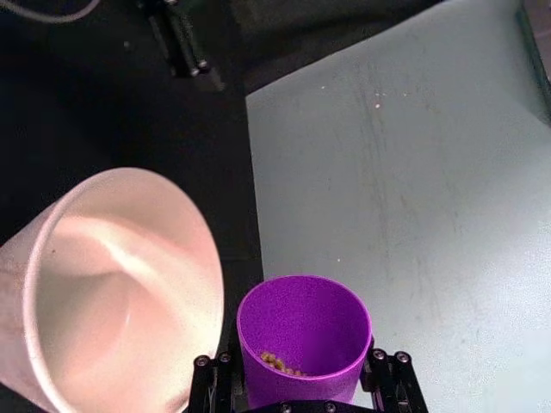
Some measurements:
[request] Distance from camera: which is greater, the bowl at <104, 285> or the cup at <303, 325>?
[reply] bowl
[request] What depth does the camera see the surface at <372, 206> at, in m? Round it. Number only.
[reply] 0.72
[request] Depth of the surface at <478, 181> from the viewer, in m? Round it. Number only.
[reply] 0.65
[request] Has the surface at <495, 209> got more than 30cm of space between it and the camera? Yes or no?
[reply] yes
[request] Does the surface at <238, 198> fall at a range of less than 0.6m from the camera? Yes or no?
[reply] yes
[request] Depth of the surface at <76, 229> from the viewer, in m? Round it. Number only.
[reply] 0.21
